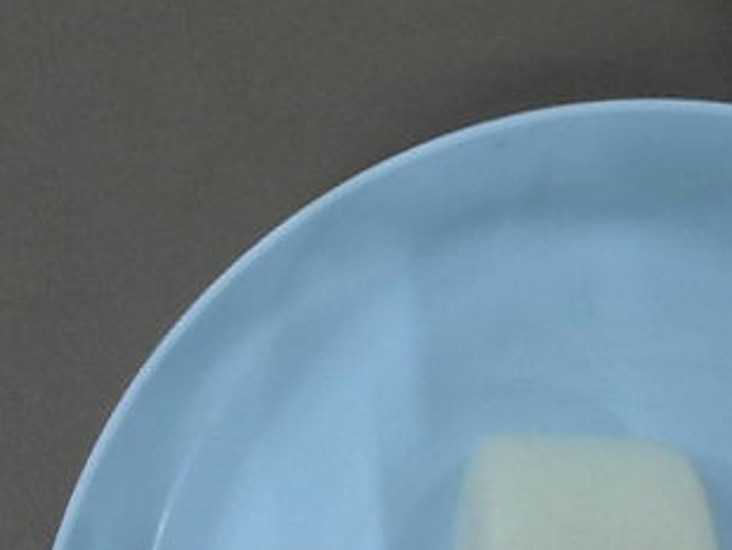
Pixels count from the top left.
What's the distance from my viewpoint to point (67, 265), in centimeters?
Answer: Approximately 18.9 centimeters.
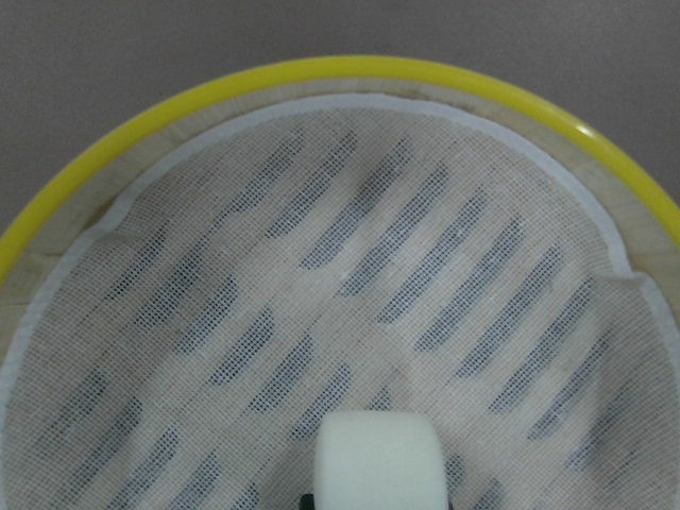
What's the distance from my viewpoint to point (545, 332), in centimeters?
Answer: Approximately 16.3 centimeters.
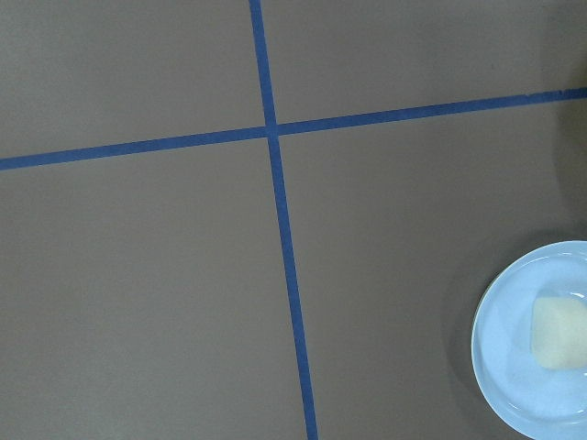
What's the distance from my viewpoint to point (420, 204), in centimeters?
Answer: Approximately 38.9 centimeters.
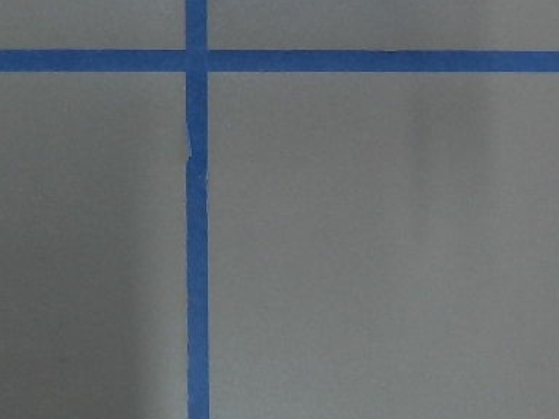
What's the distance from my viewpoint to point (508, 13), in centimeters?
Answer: Approximately 33.6 centimeters.
